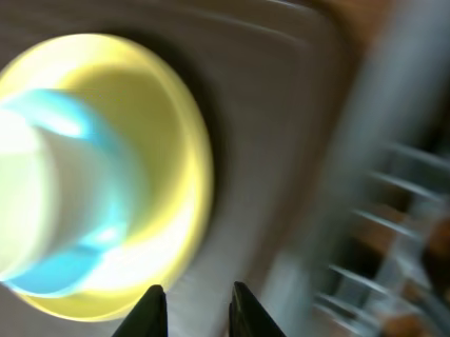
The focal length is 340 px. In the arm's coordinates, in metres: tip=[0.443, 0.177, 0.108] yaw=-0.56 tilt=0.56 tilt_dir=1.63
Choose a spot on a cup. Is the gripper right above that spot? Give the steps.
Cup: at (31, 178)
Where the gripper would land: (257, 250)
Offset right in the image ~ -0.083 m
Offset up in the image ~ 0.040 m
Image right, in the arm's axes = (cos(yaw), sin(yaw)) = (cos(-0.56), sin(-0.56)) = (0.847, -0.531)
Image up, in the arm's axes = (-sin(yaw), cos(yaw)) = (0.531, 0.847)
Move = offset right * image right + offset up * image up = -0.083 * (0.847, -0.531) + 0.040 * (0.531, 0.847) = (-0.049, 0.078) m
Goal = tip + move = (0.443, 0.177) + (-0.049, 0.078) = (0.394, 0.255) m
Length of the move = sqrt((-0.049)**2 + 0.078**2) = 0.092 m
Lined up (within 0.02 m)? 0.092 >= 0.02, so no
